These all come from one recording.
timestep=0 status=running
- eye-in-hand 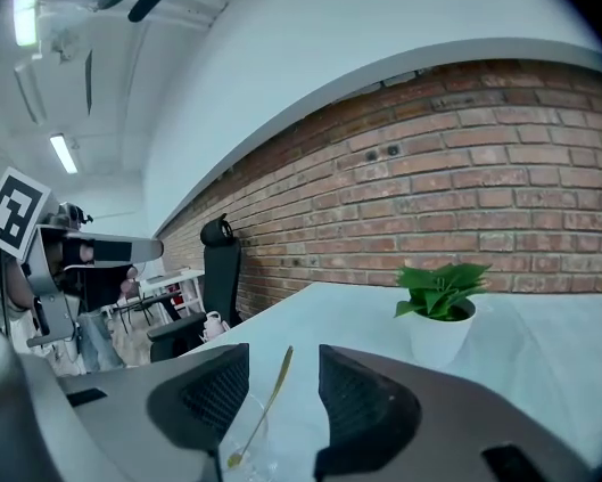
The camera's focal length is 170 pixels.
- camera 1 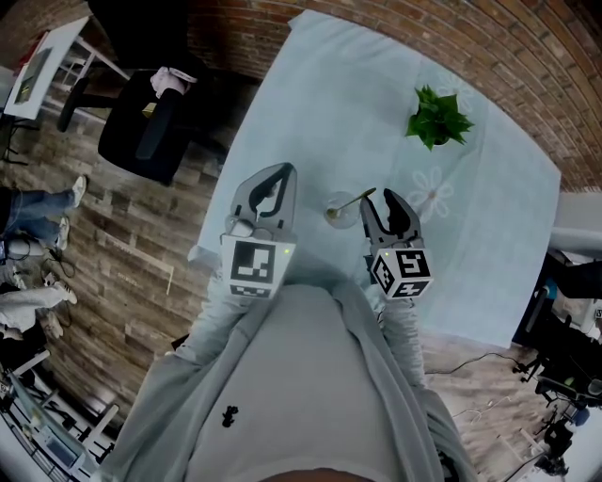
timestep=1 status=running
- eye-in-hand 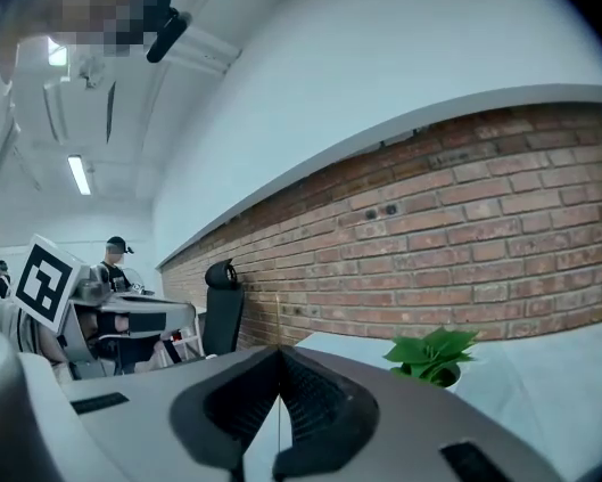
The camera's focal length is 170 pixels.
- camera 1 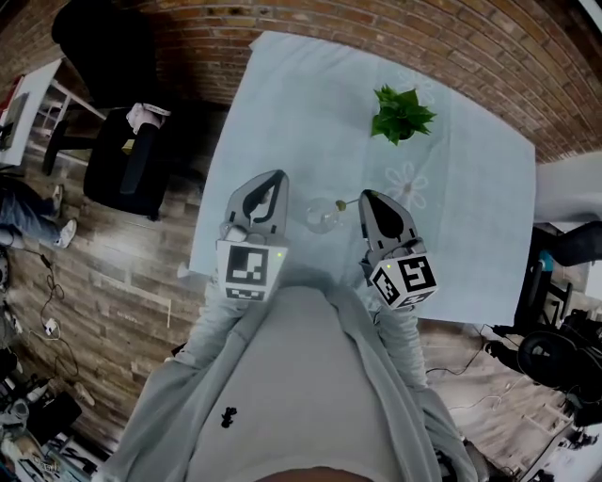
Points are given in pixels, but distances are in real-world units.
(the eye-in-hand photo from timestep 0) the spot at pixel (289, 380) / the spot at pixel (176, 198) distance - 1660 millimeters
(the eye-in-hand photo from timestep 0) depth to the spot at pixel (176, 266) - 2176 millimeters
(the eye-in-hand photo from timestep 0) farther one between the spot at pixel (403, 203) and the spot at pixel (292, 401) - The spot at pixel (403, 203)
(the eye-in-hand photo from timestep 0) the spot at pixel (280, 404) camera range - 184 millimeters
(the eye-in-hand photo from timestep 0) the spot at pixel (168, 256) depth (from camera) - 2414 millimeters
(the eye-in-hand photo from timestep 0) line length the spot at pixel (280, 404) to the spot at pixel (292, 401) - 19 millimeters
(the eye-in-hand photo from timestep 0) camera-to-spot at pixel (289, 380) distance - 230 millimeters
